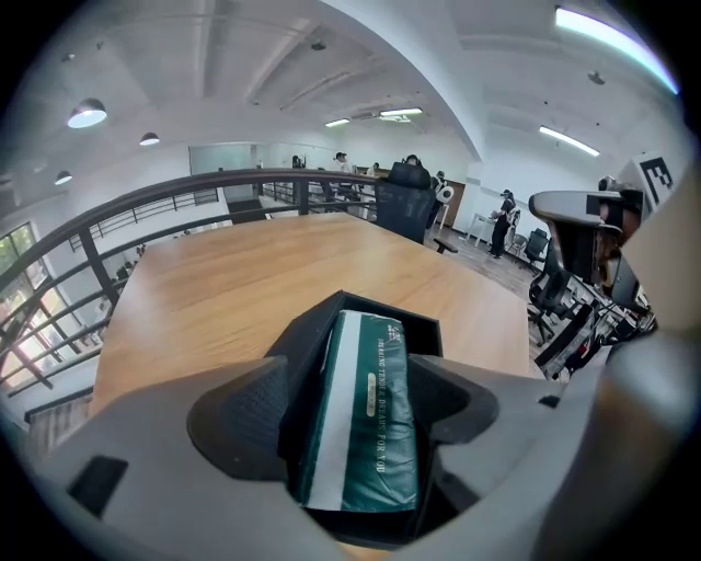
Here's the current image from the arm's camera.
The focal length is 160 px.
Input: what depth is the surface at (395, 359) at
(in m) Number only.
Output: 0.131
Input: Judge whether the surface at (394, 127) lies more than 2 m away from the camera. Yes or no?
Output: yes
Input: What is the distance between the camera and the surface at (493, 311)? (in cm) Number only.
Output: 35.1
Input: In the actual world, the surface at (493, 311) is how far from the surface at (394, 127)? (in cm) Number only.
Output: 619.6
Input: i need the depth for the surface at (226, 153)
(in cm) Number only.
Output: 387.7
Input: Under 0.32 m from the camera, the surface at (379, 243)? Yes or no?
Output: no
